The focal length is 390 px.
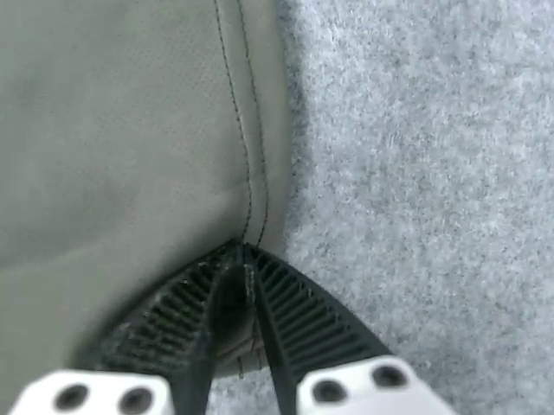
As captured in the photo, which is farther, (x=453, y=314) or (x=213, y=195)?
(x=453, y=314)

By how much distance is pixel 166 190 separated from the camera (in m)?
0.123

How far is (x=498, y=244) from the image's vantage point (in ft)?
0.498

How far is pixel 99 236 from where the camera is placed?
0.123m

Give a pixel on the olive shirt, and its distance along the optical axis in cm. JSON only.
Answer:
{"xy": [130, 130], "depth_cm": 12.1}

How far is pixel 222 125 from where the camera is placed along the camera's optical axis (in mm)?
122

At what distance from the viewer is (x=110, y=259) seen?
4.82 inches

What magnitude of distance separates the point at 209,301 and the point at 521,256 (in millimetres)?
124

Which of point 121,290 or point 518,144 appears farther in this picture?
point 518,144

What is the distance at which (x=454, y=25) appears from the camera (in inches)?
5.77

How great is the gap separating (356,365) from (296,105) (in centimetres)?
8.8

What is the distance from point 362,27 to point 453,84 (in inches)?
1.58

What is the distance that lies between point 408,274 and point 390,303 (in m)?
0.013

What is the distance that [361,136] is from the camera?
0.141 m

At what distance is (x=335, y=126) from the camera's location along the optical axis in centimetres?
13.9

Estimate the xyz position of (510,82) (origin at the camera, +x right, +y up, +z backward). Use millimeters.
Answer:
(91, 46, -151)

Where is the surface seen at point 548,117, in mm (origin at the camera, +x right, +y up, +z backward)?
(108, 33, -155)
